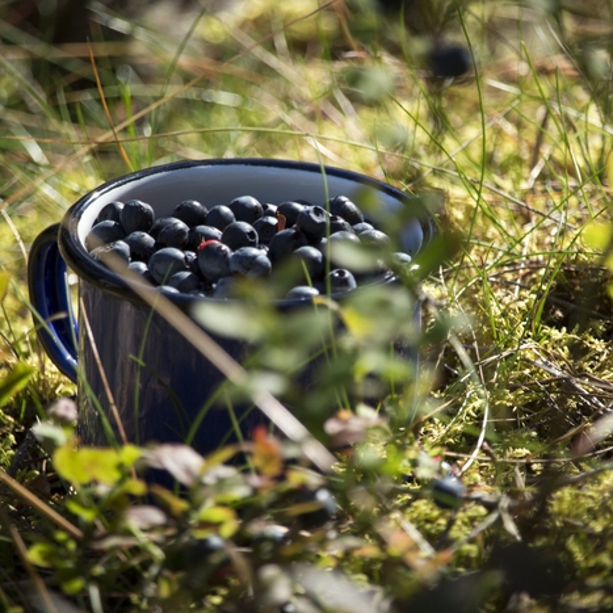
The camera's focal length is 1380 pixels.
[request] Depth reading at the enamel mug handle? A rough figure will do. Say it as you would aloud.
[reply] fourteen inches
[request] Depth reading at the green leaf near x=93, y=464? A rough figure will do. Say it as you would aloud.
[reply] eleven inches
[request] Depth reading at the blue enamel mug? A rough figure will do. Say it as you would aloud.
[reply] twelve inches
